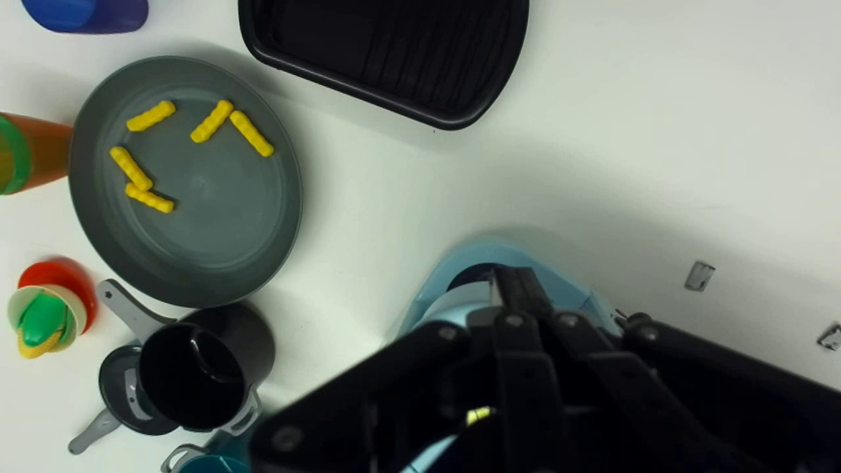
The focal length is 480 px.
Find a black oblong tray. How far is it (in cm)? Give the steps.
Pixel: (418, 54)
Endpoints: (269, 65), (514, 65)
Apparent size = 514 - 269 = 245 px
Physical size ~ 22.6 cm
Depth = focal length * physical size / apparent size = 480 * 22.6 / 245 = 44.3 cm
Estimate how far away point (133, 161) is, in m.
0.506
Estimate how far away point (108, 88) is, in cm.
47.7
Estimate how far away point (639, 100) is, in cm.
43.3
